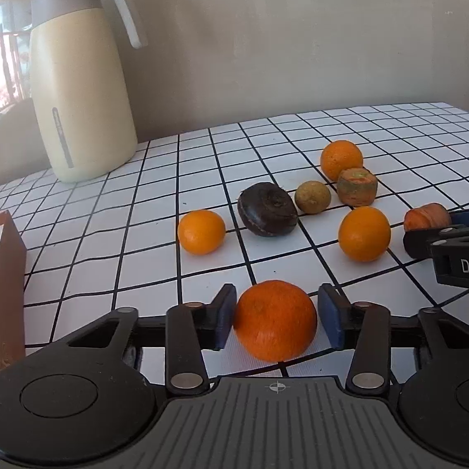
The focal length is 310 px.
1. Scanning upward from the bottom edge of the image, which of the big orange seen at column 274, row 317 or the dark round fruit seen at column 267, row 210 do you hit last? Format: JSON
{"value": "the dark round fruit"}
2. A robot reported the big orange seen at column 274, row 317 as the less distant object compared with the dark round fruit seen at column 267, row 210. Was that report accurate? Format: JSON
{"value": "yes"}
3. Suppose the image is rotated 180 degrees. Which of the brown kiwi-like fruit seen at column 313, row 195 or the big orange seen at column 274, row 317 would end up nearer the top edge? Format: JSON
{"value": "the big orange"}
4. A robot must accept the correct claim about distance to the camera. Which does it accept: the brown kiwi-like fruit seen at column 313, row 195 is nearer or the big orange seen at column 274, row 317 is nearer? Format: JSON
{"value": "the big orange is nearer"}
